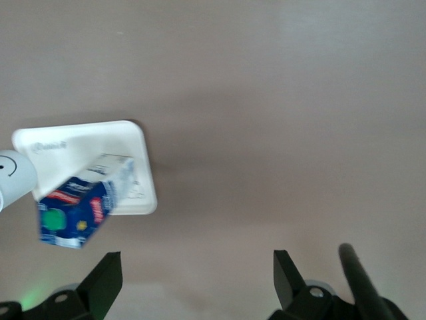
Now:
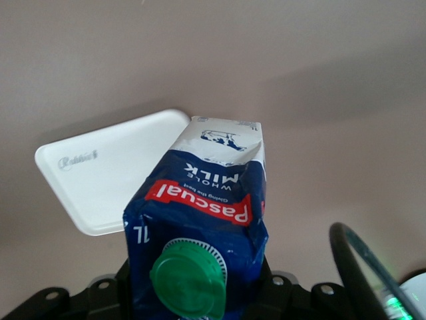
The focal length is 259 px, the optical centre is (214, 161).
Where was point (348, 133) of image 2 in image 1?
[271, 166]
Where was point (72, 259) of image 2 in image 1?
[28, 234]
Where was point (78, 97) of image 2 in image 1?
[58, 96]
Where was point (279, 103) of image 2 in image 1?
[217, 131]
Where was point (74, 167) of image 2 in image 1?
[44, 151]
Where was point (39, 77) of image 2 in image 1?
[30, 75]
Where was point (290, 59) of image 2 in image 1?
[227, 98]
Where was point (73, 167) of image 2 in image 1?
[43, 151]
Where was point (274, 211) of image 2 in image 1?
[206, 223]
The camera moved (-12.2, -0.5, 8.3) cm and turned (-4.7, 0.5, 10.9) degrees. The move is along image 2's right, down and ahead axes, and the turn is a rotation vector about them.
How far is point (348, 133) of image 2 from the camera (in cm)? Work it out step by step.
In image 1: (271, 166)
Lens distortion: small
Corrected for the turn = (271, 166) rotated by (4.7, -0.5, -10.9) degrees = (267, 134)
Disparity in x = 267 − 348 = -81 px
Pixels from centre = 267 − 214 = 53 px
Depth = (focal length × move right − pixels from centre × move ahead) / disparity = (259 × (-12.2) − 53 × 8.3) / (-81) = (-3159.8 − 439.9) / (-81) = -3599.7 / (-81) = 44.4 cm
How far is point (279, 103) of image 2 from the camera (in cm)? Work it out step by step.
In image 1: (217, 131)
Lens distortion: small
Corrected for the turn = (217, 131) rotated by (4.7, -0.5, -10.9) degrees = (207, 110)
Disparity in x = 207 − 279 = -72 px
Pixels from centre = 207 − 214 = -7 px
Depth = (focal length × move right − pixels from centre × move ahead) / disparity = (259 × (-12.2) − (-7) × 8.3) / (-72) = (-3159.8 − (-58.1)) / (-72) = -3101.7 / (-72) = 43.1 cm
